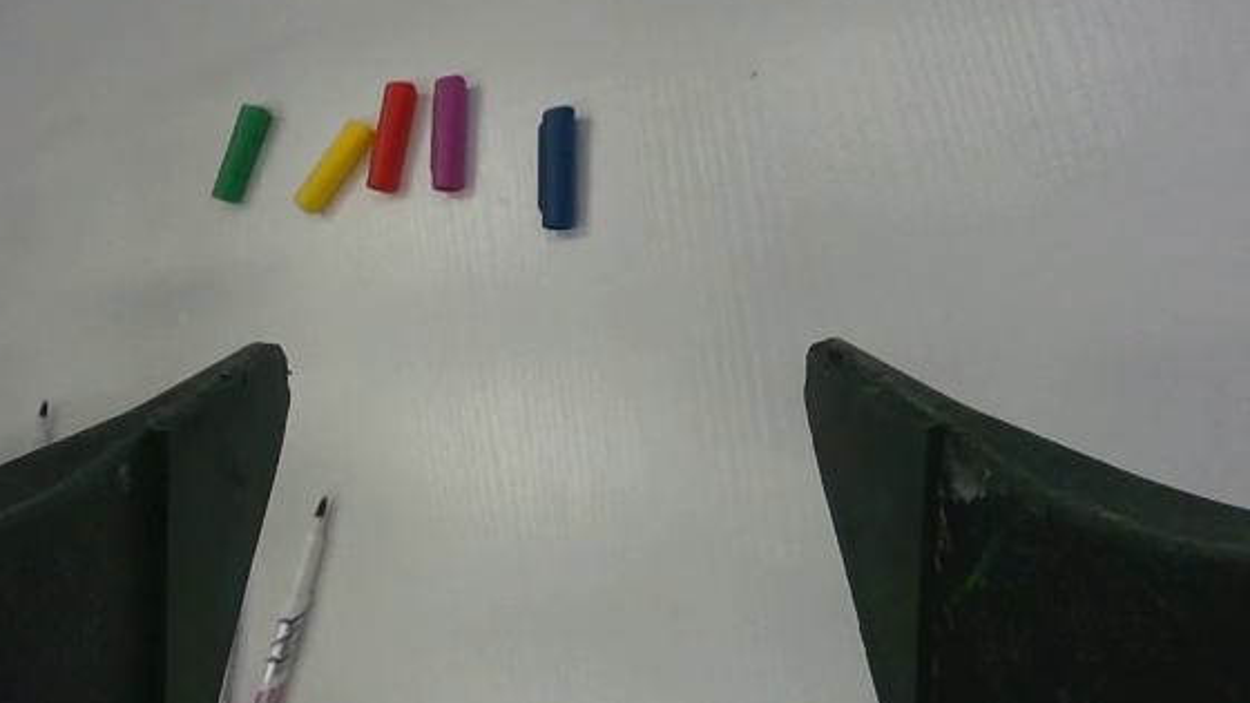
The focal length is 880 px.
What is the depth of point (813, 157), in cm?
27.3
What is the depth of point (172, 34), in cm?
39.8
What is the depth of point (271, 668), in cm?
31.5
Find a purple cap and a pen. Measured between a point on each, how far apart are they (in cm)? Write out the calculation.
Purple cap: at (449, 97), depth ≈ 32.1 cm
Pen: at (295, 612), depth ≈ 31.7 cm
Offset in the image plane ≈ 19.6 cm
Depth offset = 32.1 - 31.7 = 0.4 cm
Distance = √(offset in the image plane² + depth offset²) = √(19.6² + 0.4²) = 19.6 cm
